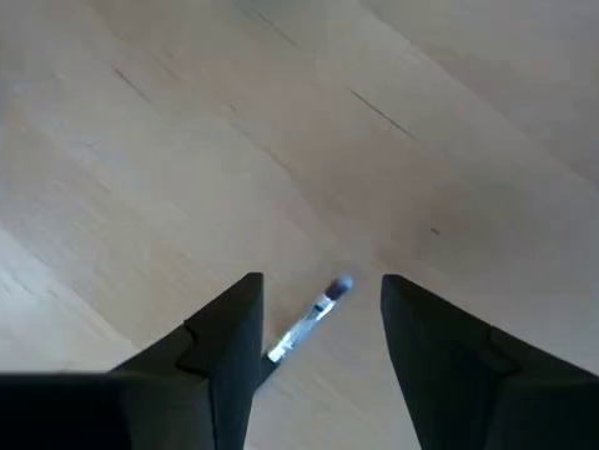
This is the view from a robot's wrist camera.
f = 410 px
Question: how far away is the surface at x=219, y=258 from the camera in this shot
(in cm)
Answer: 13.6

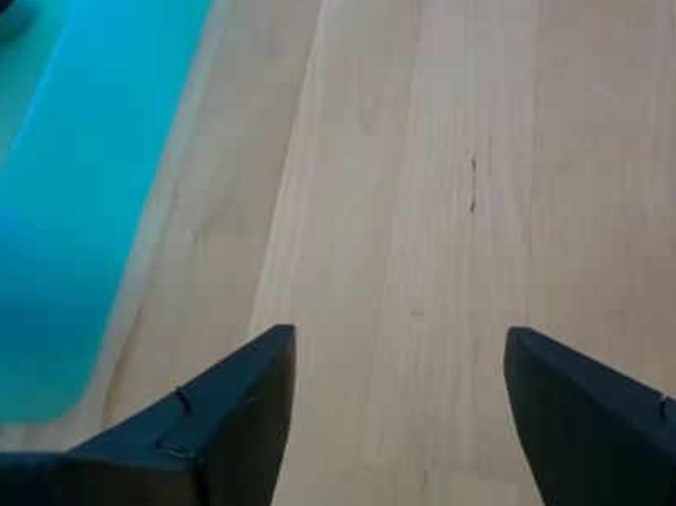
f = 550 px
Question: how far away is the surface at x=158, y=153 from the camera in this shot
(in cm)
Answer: 23.6

